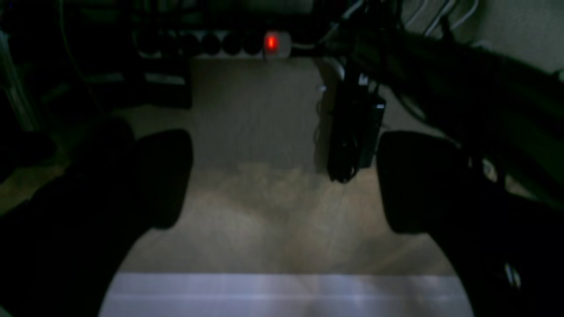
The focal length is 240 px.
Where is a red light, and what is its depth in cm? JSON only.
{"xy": [271, 42], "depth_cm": 45.7}
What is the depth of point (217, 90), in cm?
60.7
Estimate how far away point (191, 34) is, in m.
0.448
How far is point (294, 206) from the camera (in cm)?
81.3
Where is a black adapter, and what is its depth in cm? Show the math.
Pixel: (352, 132)
Edge pixels: (331, 130), (362, 134)
Apparent span = √((362 - 331)² + (134 - 130)²) = 31 px
True span ≈ 7.9 cm
Depth = focal length · true span / apparent span = 240 · 7.9 / 31 = 61.2 cm
